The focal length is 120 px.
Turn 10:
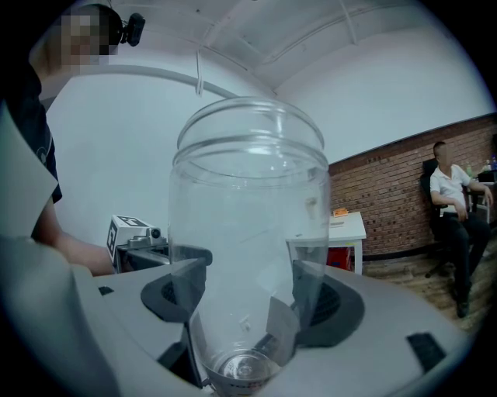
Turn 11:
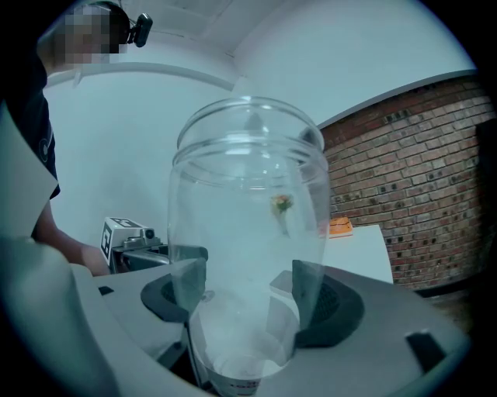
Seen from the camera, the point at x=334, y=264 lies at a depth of 0.31 m.
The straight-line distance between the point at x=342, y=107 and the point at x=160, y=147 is 1.01 m.
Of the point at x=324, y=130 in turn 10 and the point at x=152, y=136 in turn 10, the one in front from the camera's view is the point at x=152, y=136 in turn 10.
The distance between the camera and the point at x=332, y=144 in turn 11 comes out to 0.67 m.
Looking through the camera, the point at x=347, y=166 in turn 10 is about 1.22 m away.
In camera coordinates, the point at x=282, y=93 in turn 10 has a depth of 1.56 m.
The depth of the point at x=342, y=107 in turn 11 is 0.46 m.
